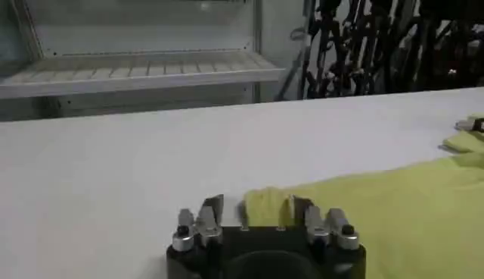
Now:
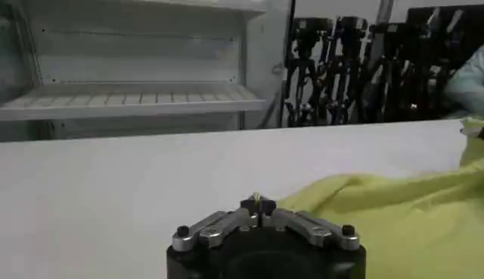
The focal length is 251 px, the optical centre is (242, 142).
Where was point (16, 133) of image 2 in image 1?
[22, 111]
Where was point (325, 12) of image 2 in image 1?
out of view
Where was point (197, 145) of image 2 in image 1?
[214, 122]
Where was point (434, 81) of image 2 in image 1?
[477, 42]
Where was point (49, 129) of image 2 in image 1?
[55, 106]
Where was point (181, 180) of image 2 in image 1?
[197, 166]
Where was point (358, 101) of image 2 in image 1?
[387, 68]
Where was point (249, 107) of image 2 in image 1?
[264, 77]
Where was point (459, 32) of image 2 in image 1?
out of view
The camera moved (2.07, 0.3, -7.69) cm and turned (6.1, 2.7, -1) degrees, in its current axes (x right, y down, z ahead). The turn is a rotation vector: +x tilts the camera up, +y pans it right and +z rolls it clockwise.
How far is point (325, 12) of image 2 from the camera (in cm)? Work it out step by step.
In image 1: out of view, so can't triangulate
Depth by eye ≈ 153.7 cm
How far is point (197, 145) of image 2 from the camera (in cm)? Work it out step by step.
In image 1: (214, 122)
Lens distortion: small
Without the rotation = (214, 122) rotated by (-6.1, -2.7, 1) degrees = (202, 148)
Shift in x = 202 - 197 = 5 px, too small to triangulate
Depth by eye ≈ 45.2 cm
